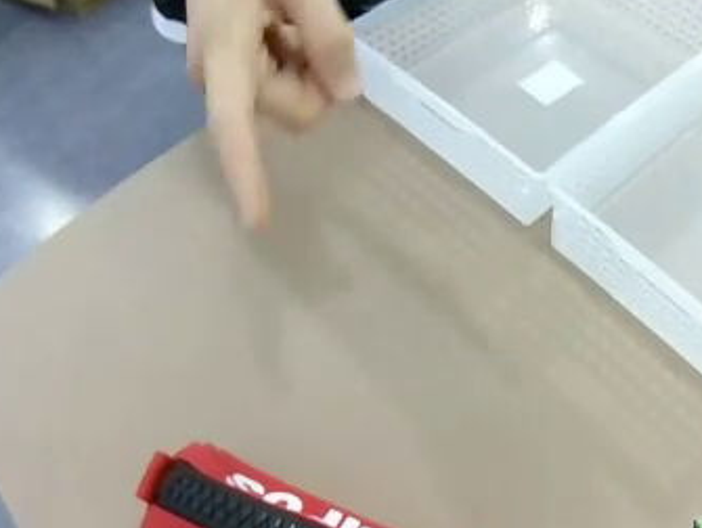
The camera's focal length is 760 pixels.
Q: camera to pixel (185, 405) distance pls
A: 51.1 cm
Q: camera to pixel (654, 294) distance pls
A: 47.5 cm
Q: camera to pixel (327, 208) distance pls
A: 59.2 cm
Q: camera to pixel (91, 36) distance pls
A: 221.0 cm
